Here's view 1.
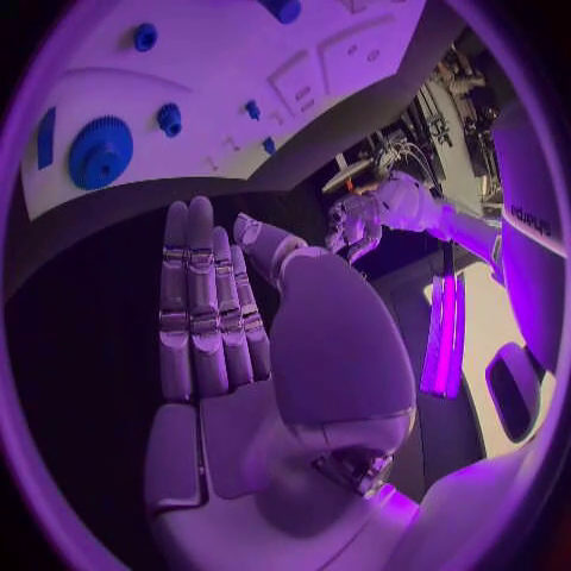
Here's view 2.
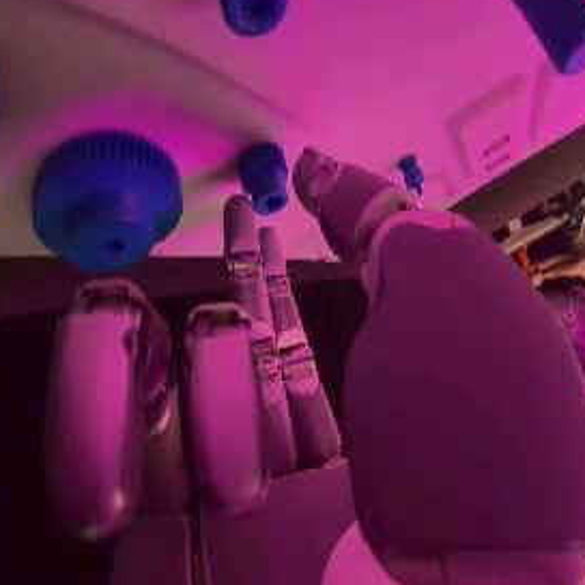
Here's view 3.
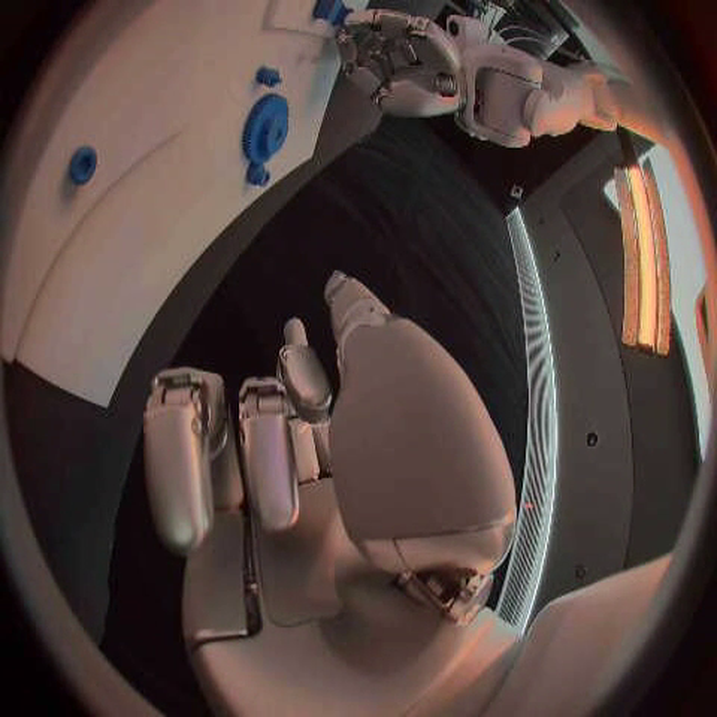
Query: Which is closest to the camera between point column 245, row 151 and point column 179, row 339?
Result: point column 245, row 151
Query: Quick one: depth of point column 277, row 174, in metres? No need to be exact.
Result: 0.22 meters
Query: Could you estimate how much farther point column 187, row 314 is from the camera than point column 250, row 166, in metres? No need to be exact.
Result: 0.04 meters
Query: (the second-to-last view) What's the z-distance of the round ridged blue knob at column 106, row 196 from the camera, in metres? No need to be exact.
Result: 0.09 meters
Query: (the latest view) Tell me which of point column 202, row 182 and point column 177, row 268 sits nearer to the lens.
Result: point column 202, row 182
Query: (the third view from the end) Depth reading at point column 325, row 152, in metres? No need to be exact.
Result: 0.47 meters
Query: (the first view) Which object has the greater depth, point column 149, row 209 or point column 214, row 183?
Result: point column 214, row 183
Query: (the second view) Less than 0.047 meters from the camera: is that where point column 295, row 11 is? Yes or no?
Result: no
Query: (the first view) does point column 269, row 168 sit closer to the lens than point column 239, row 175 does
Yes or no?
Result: no
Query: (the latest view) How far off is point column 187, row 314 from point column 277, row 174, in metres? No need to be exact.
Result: 0.19 meters
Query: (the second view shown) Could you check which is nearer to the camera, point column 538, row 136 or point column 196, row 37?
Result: point column 196, row 37
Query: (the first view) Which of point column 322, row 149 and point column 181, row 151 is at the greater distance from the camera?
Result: point column 322, row 149
